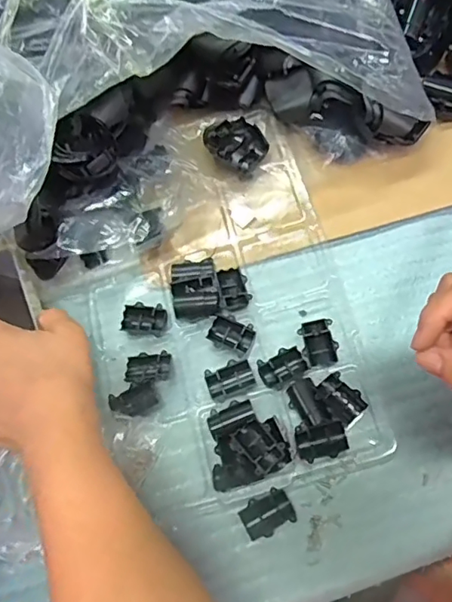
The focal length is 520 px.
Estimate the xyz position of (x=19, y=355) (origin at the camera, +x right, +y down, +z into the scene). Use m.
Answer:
(-0.144, 0.039, 0.376)

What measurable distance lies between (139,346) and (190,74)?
272 mm

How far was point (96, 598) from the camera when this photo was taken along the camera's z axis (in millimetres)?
272

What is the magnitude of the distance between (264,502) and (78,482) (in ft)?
0.458

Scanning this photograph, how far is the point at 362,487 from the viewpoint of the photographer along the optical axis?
38.3 cm

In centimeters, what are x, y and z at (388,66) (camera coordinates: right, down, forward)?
(14.0, -20.1, 44.3)

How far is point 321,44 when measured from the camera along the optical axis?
42.7 centimetres

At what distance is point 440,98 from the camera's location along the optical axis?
0.499 m

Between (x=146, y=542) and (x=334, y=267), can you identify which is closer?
(x=146, y=542)

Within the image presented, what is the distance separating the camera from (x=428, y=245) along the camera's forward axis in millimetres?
449

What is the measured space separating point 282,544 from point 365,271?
0.233 metres

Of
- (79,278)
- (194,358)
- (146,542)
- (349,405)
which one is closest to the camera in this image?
(146,542)

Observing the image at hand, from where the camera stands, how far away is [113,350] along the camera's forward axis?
44.8 centimetres

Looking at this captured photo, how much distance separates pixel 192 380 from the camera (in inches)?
16.95

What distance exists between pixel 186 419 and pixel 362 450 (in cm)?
14.0

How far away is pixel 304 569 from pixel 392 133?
371 millimetres

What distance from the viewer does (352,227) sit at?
46.9cm

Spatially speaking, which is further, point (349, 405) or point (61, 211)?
point (61, 211)

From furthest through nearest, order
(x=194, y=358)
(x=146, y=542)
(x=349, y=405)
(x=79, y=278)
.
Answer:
1. (x=79, y=278)
2. (x=194, y=358)
3. (x=349, y=405)
4. (x=146, y=542)

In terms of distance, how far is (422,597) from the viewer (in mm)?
301

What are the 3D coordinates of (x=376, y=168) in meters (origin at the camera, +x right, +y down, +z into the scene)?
(0.144, -0.126, 0.488)

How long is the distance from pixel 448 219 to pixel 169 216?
9.85 inches
